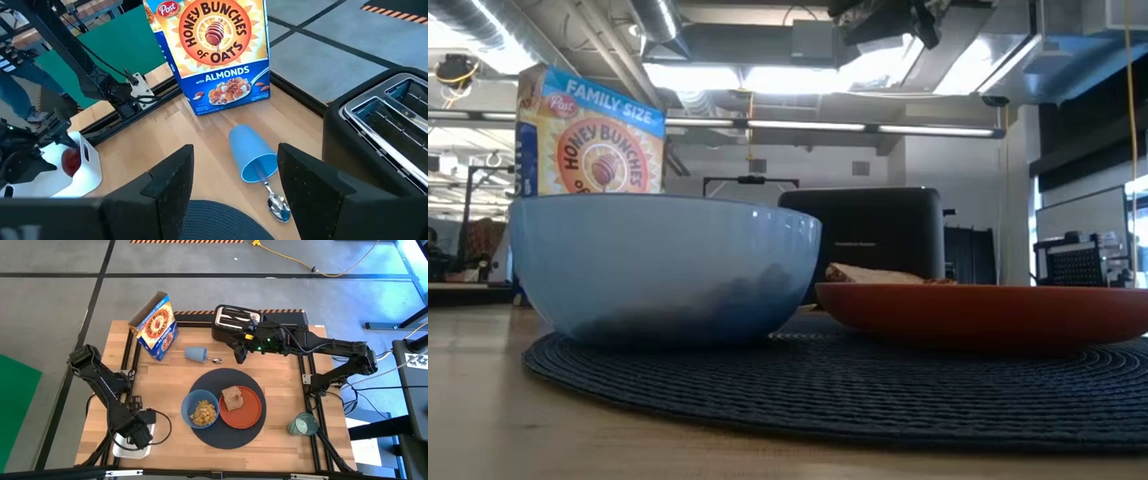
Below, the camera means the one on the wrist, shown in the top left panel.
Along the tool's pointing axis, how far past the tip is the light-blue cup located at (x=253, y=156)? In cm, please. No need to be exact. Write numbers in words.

Twenty-three centimetres

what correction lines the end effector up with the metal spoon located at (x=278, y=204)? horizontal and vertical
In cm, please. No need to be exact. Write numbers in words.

Ten centimetres right / twenty-two centimetres down

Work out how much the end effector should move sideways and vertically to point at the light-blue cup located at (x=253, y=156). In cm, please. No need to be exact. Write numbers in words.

Six centimetres right / fourteen centimetres down

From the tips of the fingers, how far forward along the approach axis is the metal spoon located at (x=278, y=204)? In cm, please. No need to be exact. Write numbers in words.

Twenty-one centimetres

